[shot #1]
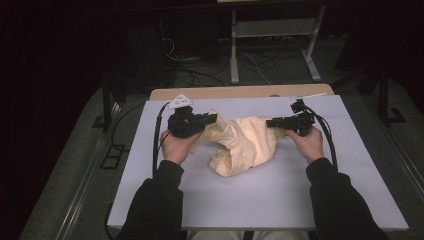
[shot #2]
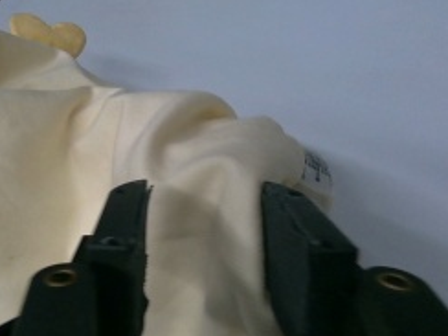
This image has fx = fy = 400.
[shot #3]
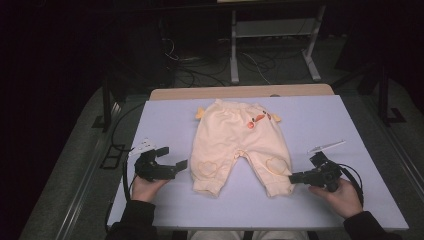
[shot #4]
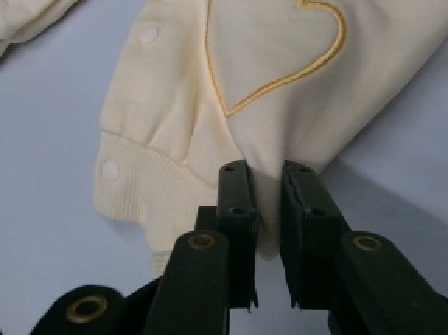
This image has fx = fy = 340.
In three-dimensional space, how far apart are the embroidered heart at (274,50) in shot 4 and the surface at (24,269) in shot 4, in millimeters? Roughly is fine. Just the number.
167
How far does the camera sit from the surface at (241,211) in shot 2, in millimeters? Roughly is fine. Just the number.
95
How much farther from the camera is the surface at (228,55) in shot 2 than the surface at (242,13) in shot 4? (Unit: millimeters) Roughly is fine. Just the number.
152
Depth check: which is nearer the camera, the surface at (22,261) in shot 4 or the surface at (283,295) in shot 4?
surface at (283,295) in shot 4
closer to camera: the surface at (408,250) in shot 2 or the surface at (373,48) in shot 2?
surface at (408,250) in shot 2
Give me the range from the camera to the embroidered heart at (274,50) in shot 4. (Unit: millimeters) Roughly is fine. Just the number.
106
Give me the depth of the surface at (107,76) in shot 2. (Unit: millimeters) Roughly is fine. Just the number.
301
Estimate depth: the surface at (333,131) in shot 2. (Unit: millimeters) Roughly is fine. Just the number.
222
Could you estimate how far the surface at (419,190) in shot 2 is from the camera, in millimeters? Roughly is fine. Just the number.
192
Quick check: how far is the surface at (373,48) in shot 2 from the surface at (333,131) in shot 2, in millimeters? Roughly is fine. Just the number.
59
